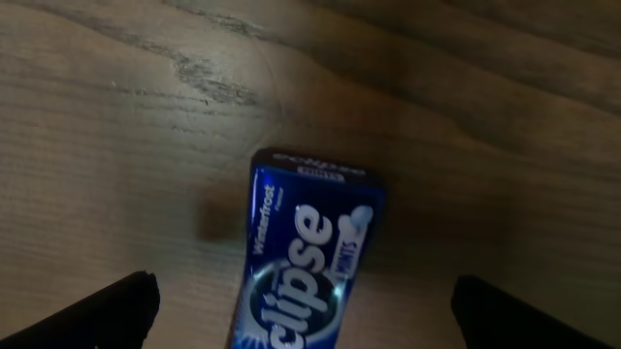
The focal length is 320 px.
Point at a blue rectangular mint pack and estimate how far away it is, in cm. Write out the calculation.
Position in the image: (306, 262)
Edges: (246, 247), (358, 260)
Size in pixels = √((358 - 246)² + (260 - 247)²) = 113 px
Real size ≈ 3.3 cm
Distance from the camera = focal length · real size / size in pixels = 320 · 3.3 / 113 = 9.3 cm
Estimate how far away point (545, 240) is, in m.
0.12
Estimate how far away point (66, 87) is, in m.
0.10
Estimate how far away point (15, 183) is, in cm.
11.6
